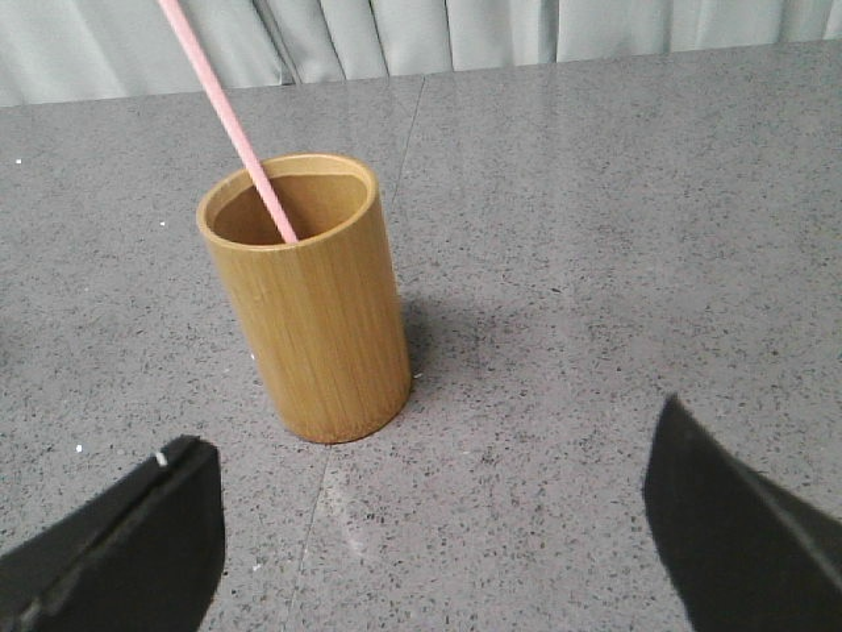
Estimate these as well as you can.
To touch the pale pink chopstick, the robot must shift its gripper 0.102 m to the left, 0.069 m up and 0.215 m forward.
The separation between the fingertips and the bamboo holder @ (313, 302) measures 0.176 m.
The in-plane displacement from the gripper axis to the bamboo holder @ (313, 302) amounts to 0.049 m to the left and 0.029 m down.
